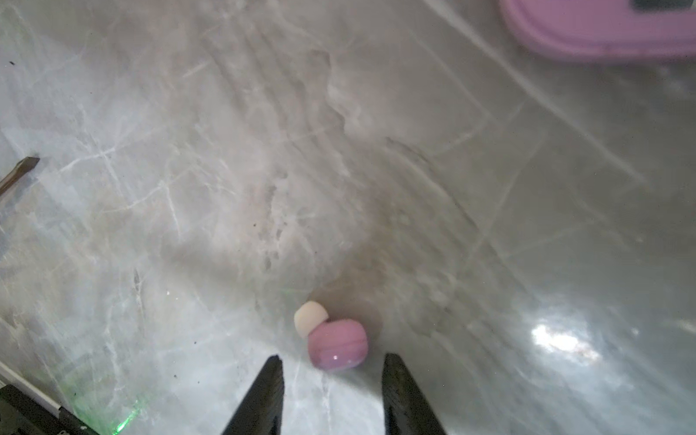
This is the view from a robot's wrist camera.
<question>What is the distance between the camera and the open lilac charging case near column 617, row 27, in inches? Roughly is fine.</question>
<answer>2 inches</answer>
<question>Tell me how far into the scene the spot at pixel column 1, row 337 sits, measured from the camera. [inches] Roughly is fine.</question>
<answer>8 inches</answer>
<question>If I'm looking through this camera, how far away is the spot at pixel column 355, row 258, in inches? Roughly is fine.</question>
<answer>4 inches</answer>
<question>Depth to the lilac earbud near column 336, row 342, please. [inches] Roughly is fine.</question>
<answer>4 inches</answer>
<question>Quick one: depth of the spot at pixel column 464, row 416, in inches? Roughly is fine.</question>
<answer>4 inches</answer>
